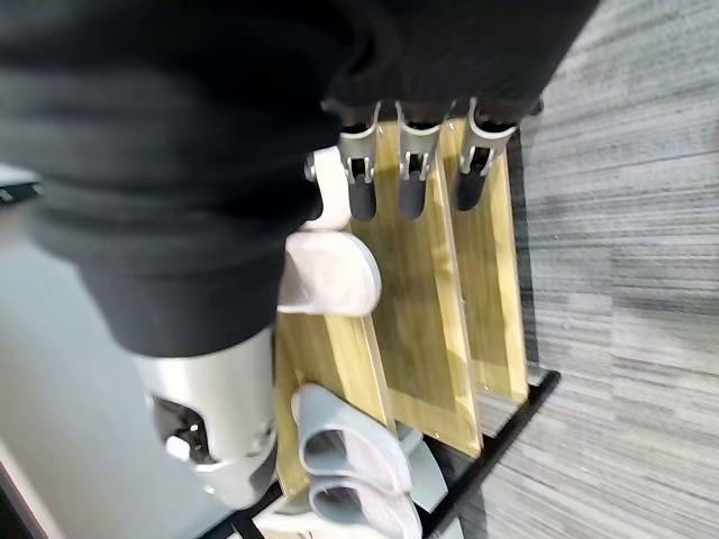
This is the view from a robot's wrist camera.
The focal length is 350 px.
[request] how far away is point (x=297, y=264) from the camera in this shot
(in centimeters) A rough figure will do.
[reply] 42 cm
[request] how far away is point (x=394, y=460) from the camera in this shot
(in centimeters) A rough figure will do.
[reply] 41 cm
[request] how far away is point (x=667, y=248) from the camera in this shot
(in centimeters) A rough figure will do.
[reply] 52 cm
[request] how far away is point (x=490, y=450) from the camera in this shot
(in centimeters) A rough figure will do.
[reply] 57 cm
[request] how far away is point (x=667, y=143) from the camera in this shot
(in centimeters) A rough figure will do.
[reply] 49 cm
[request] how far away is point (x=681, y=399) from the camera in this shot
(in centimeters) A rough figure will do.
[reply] 57 cm
